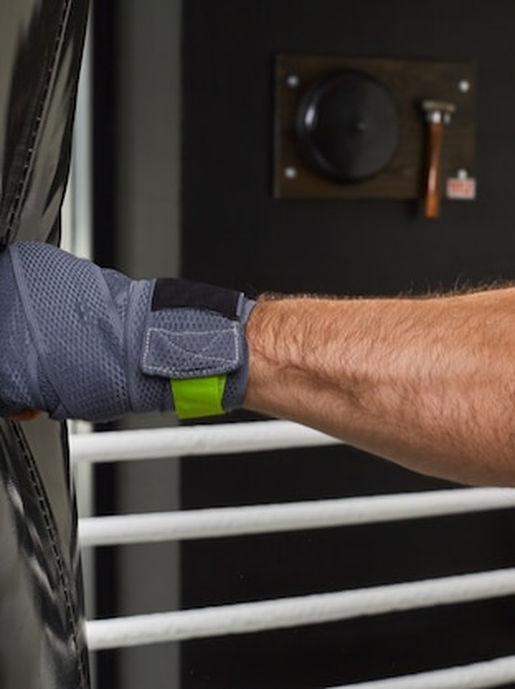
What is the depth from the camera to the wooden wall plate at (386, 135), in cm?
226.2
